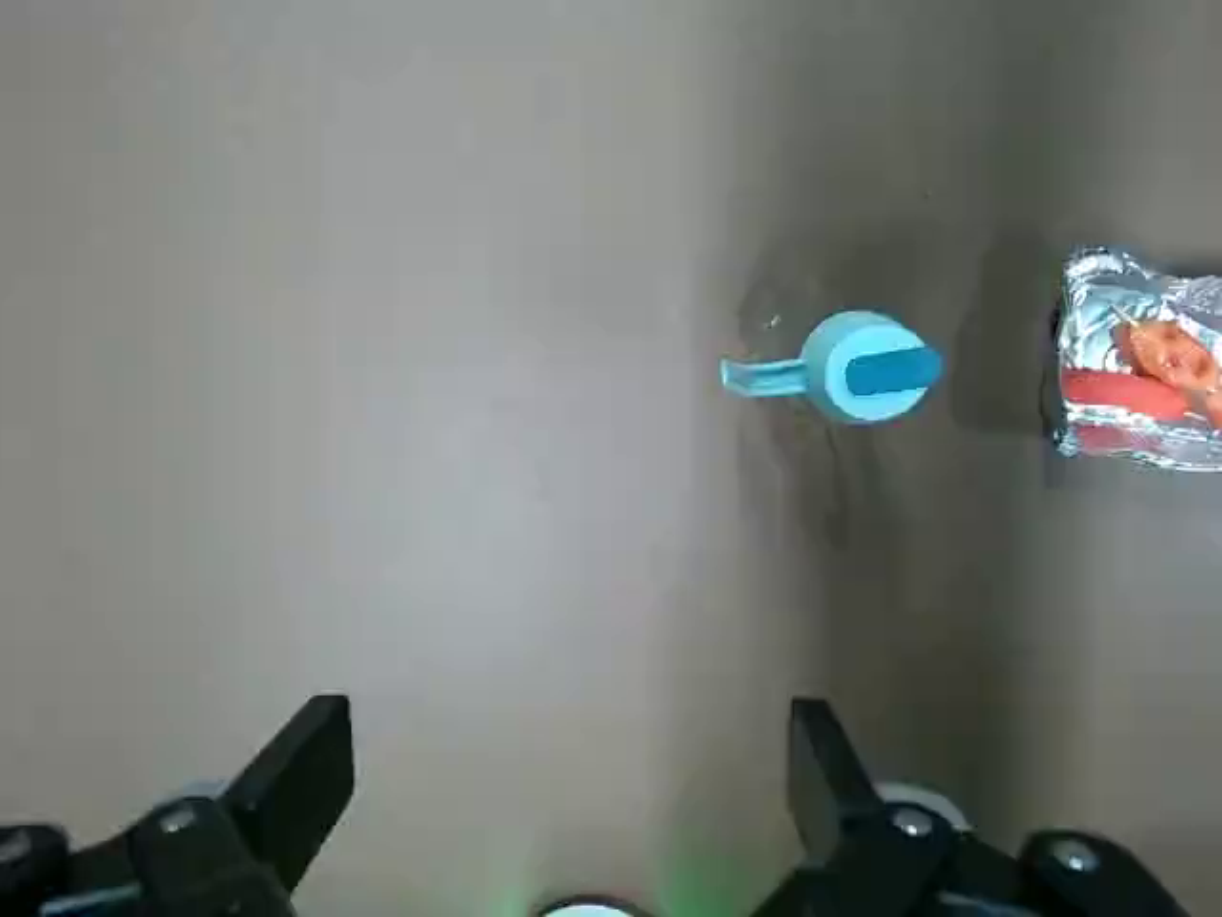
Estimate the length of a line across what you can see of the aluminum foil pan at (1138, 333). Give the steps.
Actual span ≈ 15.5 cm
Opposite edges: (1137, 460), (1141, 265)
Span in pixels = sqrt((1141 - 1137)^2 + (460 - 265)^2) = 195 px
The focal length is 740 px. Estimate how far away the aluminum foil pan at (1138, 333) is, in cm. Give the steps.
Depth = focal length * actual span / span in pixels = 740 * 15.5 / 195 = 58.8 cm
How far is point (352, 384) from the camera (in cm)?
61.3
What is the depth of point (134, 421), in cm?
62.4
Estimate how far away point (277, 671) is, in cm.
66.9
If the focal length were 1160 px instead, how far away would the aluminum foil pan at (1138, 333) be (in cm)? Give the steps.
Depth = focal length * actual span / span in pixels = 1160 * 15.5 / 195 = 92.2 cm
